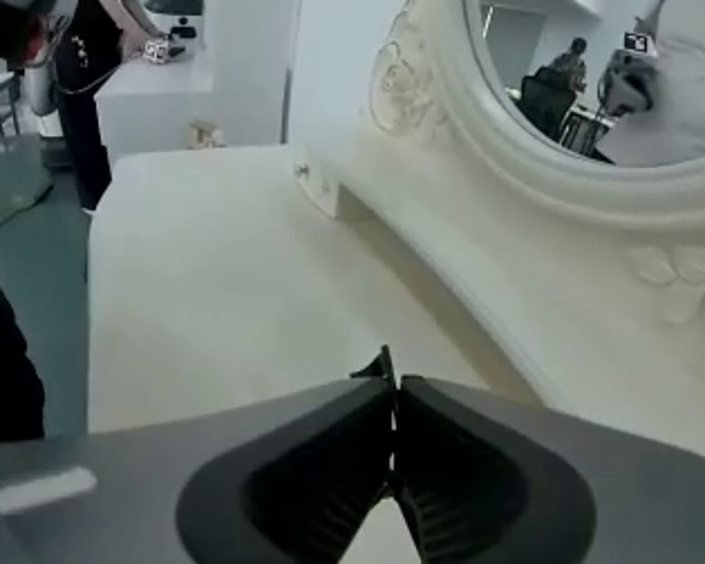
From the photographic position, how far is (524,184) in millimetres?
291

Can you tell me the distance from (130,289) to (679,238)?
1.632 ft

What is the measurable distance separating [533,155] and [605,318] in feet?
0.544

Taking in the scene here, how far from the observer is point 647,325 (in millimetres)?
215

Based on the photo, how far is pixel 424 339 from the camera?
34.0 cm

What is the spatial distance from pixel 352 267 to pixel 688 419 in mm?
357

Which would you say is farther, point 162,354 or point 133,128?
point 133,128

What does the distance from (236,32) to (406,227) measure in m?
0.969

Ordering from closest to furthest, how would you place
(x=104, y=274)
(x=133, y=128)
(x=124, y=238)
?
1. (x=104, y=274)
2. (x=124, y=238)
3. (x=133, y=128)

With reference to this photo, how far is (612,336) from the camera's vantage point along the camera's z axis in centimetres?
22.6

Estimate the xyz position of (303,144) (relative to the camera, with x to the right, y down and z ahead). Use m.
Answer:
(-0.077, -0.202, 0.476)

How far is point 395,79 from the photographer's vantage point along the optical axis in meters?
0.418

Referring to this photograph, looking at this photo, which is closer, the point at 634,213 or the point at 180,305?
the point at 634,213

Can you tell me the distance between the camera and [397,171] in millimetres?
411

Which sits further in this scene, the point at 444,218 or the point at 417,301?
the point at 417,301

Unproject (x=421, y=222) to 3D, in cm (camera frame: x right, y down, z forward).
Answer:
(6.9, -5.8, 32.6)

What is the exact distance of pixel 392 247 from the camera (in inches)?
17.53

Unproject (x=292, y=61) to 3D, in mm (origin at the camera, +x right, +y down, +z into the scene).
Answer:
(-222, -721, 978)

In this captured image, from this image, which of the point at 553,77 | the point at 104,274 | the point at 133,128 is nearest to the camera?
the point at 553,77

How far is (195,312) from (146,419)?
0.114m

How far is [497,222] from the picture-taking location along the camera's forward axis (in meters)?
0.330

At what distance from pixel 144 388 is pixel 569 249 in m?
0.384

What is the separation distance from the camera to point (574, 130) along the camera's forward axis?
25.8 centimetres
